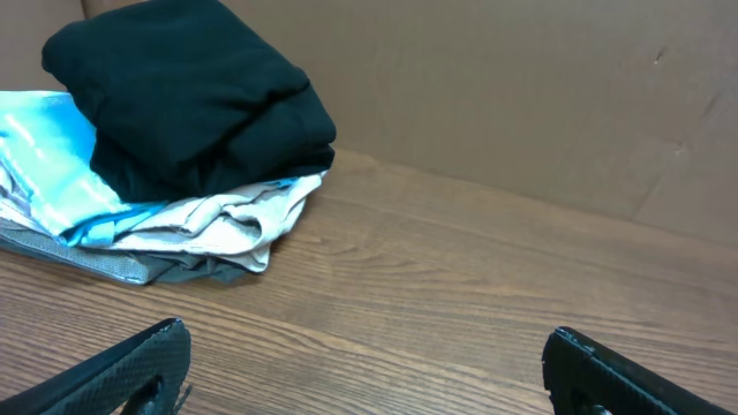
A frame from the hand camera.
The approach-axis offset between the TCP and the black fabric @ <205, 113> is 226 millimetres.
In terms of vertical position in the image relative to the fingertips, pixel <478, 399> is further down.
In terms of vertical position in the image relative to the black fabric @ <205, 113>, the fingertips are further down.
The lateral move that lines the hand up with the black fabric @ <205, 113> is 130 millimetres left.
